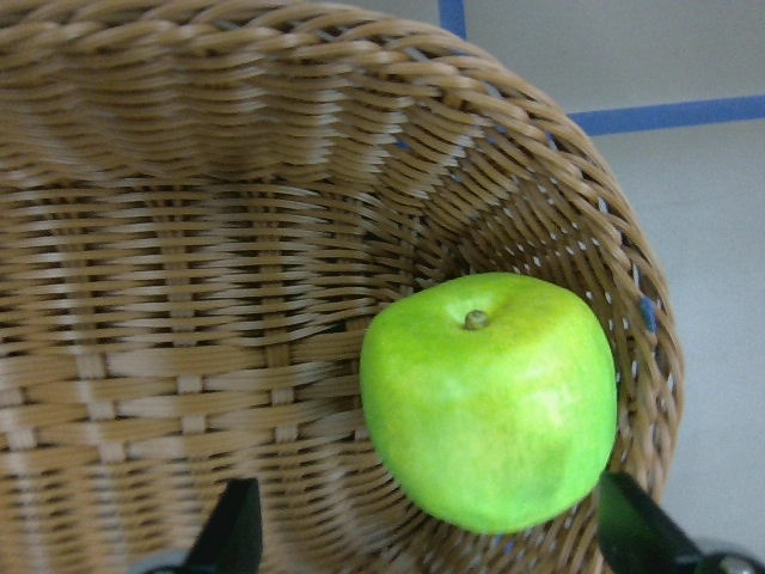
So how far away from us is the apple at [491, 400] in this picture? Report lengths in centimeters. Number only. 15.1
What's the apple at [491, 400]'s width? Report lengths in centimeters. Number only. 7.6
